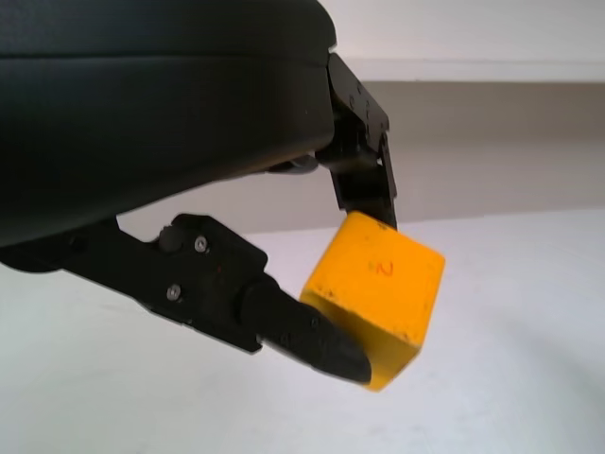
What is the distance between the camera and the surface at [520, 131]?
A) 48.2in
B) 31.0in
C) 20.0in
C
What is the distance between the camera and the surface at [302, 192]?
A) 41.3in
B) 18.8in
B
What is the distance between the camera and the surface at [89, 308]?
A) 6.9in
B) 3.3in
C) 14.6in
C
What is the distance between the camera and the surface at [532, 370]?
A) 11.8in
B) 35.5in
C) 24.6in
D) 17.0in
A
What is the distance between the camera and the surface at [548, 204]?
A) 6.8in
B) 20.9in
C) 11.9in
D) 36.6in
B
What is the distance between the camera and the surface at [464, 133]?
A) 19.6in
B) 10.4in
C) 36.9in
A
